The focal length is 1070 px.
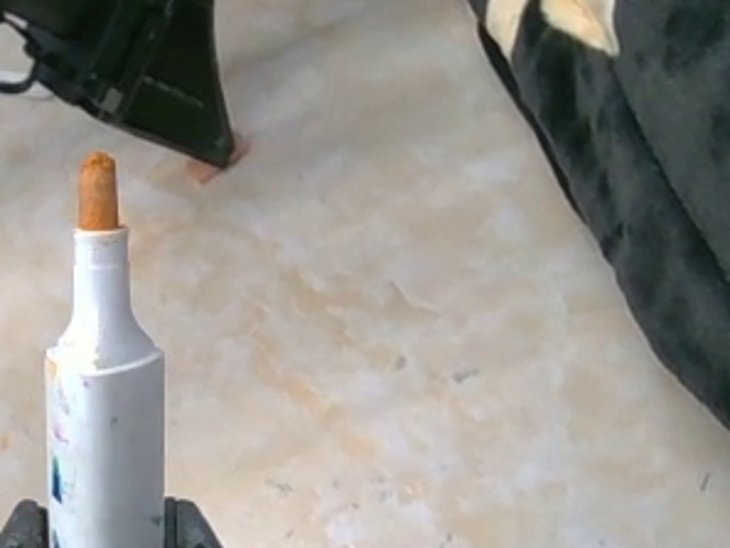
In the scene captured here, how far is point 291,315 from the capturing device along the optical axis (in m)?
0.450

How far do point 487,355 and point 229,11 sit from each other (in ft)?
0.893

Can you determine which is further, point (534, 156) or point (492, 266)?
point (534, 156)

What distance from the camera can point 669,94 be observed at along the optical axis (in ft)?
1.092

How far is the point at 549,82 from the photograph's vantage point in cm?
40.2

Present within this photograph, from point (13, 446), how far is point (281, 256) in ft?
0.468

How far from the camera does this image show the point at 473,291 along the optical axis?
1.450ft

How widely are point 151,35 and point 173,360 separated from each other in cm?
13.3

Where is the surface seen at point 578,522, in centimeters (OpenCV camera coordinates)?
(7.0, 8.4, 37.2)

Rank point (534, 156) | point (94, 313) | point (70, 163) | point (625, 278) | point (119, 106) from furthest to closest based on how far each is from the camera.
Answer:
1. point (70, 163)
2. point (534, 156)
3. point (119, 106)
4. point (625, 278)
5. point (94, 313)

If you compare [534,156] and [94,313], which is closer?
[94,313]

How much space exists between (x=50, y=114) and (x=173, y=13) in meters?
0.163

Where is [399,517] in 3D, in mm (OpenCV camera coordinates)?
(12, 87, 383)

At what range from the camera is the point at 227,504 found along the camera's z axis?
1.299ft

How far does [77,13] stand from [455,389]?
20.8cm

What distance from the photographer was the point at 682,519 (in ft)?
1.205

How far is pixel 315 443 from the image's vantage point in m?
0.408

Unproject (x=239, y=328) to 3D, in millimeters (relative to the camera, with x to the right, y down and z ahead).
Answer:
(-54, 23, 450)

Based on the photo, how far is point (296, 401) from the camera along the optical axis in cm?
42.2

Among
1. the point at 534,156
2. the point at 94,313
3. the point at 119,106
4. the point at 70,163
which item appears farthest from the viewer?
the point at 70,163

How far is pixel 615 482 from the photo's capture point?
379 mm

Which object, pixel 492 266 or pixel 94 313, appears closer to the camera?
pixel 94 313

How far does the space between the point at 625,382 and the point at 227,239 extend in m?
0.182
